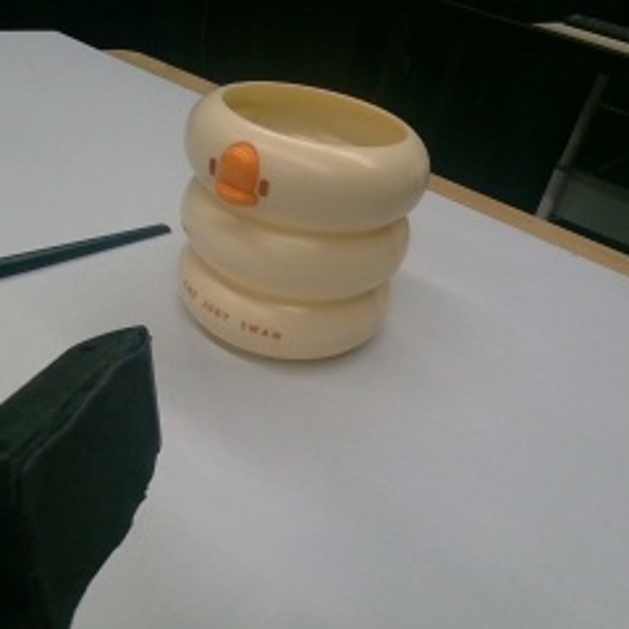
- After exchanging the two side halves of this picture, would the right half contain the slim pen at (22, 263)? Return JSON.
- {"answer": "yes"}
- An instruction says 'move ___ from the cup at (307, 158) to reach the slim pen at (22, 263)' in the camera's view. Which word would make it wrong, left or right? Return JSON.
- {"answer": "right"}
